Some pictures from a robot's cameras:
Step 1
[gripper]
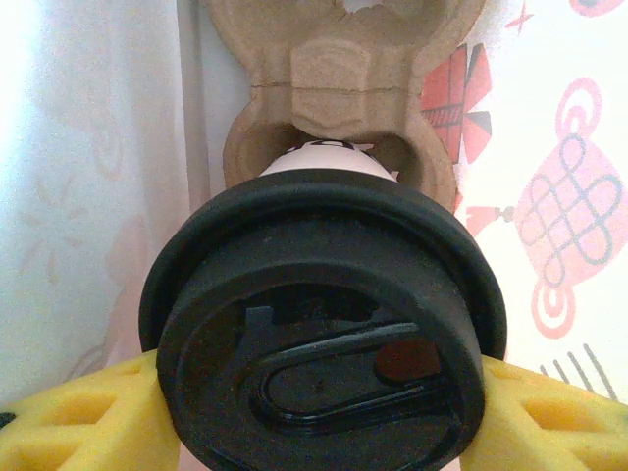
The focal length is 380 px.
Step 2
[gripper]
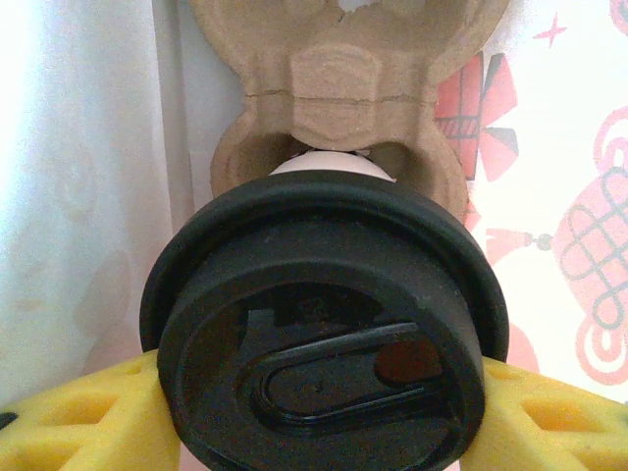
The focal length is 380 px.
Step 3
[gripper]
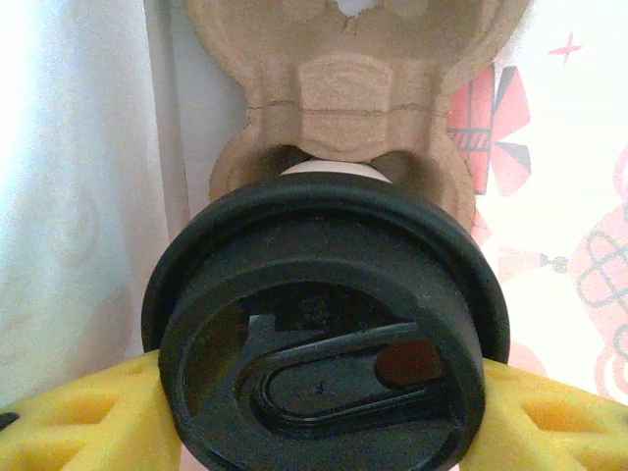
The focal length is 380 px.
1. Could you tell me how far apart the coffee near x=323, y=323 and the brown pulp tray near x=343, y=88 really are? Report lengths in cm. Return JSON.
{"answer_cm": 6.8}
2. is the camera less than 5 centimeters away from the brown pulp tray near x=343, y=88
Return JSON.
{"answer": false}
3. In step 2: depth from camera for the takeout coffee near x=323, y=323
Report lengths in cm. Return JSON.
{"answer_cm": 7.1}
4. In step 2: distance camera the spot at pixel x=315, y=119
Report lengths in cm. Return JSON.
{"answer_cm": 11.9}
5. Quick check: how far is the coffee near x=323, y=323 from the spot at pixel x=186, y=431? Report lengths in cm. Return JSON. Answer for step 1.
{"answer_cm": 4.0}
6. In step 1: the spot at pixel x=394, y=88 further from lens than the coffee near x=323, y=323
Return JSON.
{"answer": true}
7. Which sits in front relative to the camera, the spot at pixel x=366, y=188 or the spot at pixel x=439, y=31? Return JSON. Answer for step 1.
{"answer": "spot at pixel x=366, y=188"}
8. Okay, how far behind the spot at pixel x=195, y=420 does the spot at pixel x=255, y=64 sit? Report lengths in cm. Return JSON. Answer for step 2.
{"answer_cm": 3.5}
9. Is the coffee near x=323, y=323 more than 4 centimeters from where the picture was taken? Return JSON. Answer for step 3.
{"answer": true}
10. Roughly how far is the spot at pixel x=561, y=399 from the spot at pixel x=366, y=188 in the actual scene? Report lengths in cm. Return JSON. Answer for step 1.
{"answer_cm": 5.2}
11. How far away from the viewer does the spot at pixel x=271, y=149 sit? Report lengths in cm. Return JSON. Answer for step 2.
{"answer_cm": 12.8}
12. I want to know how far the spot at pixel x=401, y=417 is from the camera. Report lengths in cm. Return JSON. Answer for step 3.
{"answer_cm": 7.8}
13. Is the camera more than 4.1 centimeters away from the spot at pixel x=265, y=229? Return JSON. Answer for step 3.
{"answer": true}
